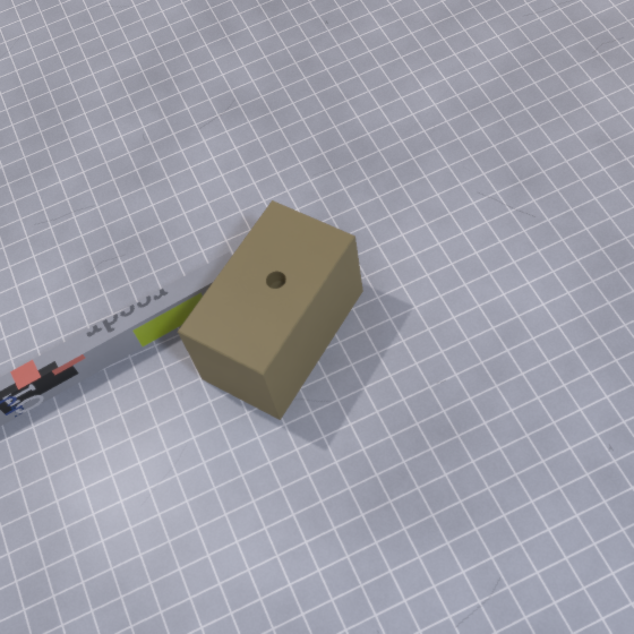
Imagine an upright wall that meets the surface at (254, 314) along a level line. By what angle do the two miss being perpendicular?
0°
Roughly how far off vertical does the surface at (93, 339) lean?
89°
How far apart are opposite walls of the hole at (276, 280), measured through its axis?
0.8 cm
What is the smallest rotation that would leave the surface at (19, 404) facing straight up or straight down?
90°
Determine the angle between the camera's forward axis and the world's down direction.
30°
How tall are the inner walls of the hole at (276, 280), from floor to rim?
0.8 cm
